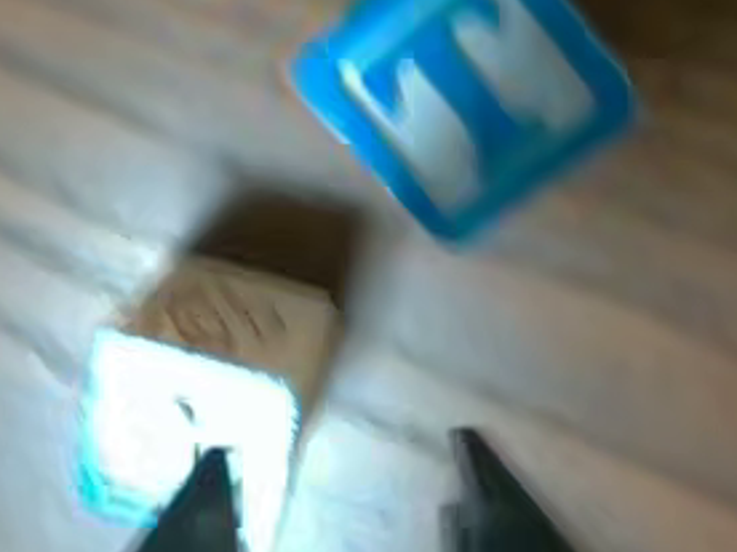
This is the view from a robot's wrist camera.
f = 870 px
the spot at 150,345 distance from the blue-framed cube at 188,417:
1.1 centimeters.
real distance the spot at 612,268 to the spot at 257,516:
6.6 centimeters.
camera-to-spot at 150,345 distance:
11.9 centimeters.
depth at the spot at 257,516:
12.3 centimeters.
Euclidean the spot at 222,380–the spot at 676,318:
7.2 centimeters.
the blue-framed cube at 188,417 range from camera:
12.1 centimeters.
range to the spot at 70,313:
15.5 centimeters.
